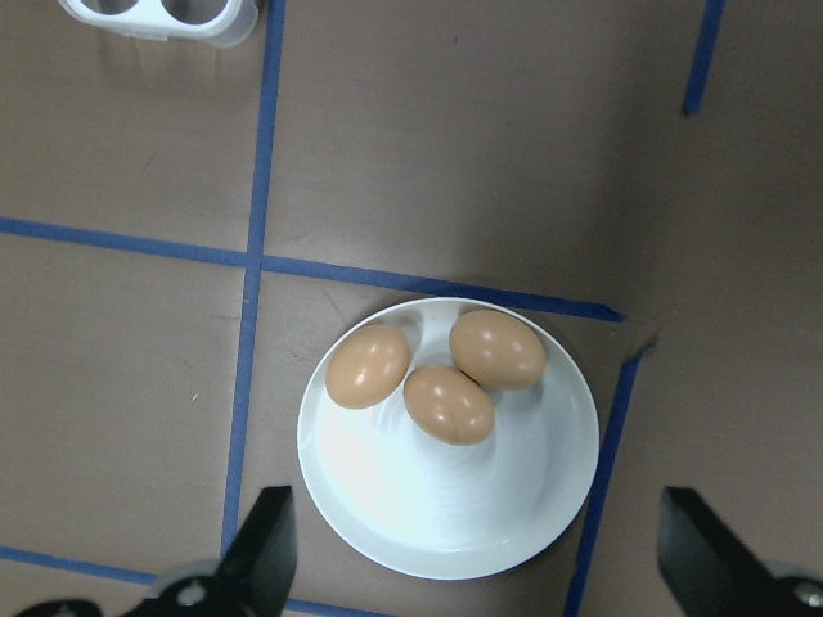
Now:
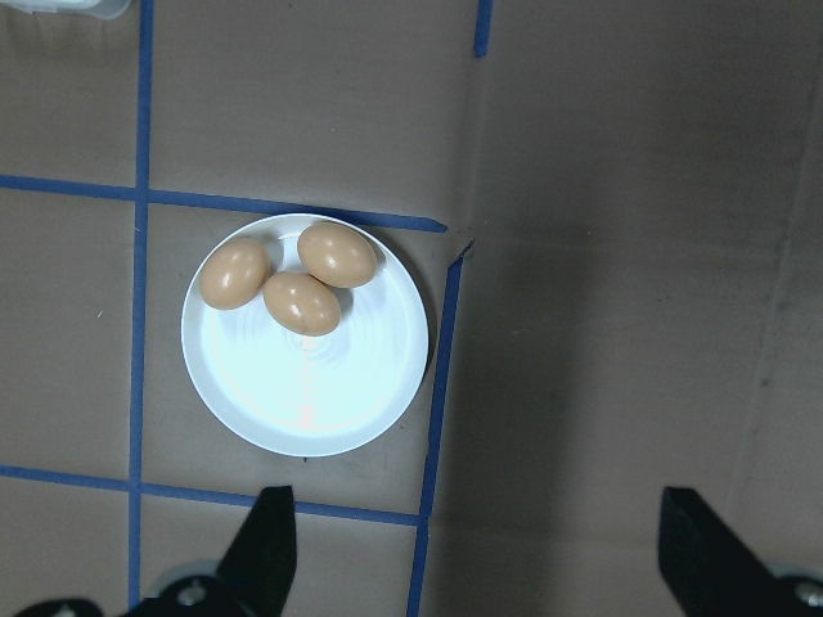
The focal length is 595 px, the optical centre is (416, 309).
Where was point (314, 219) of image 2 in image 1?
[470, 305]
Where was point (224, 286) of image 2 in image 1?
[358, 382]
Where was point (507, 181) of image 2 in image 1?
[705, 266]
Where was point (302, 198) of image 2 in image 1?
[451, 274]
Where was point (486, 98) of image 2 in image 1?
[690, 164]
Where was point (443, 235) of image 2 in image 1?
[619, 326]
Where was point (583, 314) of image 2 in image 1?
[782, 427]
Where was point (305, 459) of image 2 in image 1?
[428, 574]
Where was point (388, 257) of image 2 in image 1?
[556, 354]
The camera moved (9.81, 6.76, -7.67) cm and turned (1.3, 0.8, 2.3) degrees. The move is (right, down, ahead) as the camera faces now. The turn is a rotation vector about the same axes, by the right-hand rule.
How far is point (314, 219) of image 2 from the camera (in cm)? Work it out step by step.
In image 1: (470, 305)
Lens distortion: small
With the camera's turn undone = (470, 305) rotated by (-1.3, -0.8, -2.3) degrees = (462, 316)
Shift in x = 462 - 314 = 148 px
Pixels from centre = 462 - 416 = 46 px
Depth = (focal length × move right - pixels from centre × move ahead) / shift = (595 × 9.81 - 46 × (-7.67)) / 148 = (5836.95 - (-352.82)) / 148 = 6189.77 / 148 = 41.8 cm
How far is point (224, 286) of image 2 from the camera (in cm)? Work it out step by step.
In image 1: (358, 382)
Lens distortion: small
With the camera's turn undone = (358, 382) rotated by (-1.3, -0.8, -2.3) degrees = (353, 398)
Shift in x = 353 - 224 = 129 px
Pixels from centre = 353 - 416 = -63 px
Depth = (focal length × move right - pixels from centre × move ahead) / shift = (595 × 9.81 - (-63) × (-7.67)) / 129 = (5836.95 - 483.21) / 129 = 5353.74 / 129 = 41.5 cm
